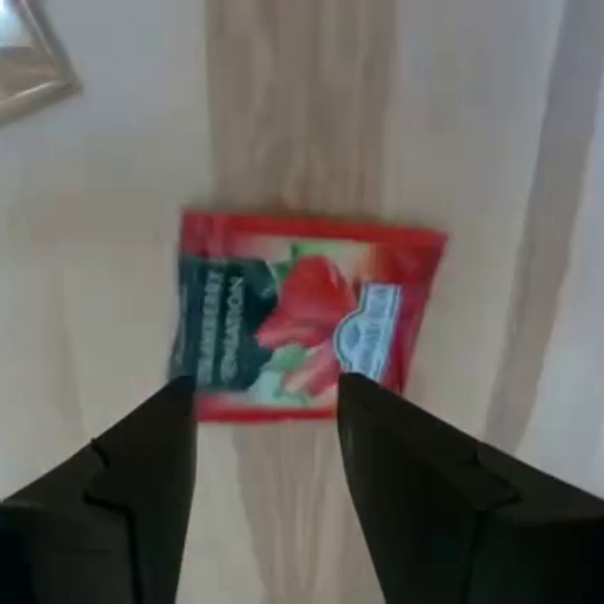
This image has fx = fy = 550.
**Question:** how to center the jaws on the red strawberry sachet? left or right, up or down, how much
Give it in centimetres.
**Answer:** 1.4 centimeters right; 0.6 centimeters up

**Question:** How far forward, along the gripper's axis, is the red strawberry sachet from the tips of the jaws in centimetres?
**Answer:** Approx. 5.2 centimeters

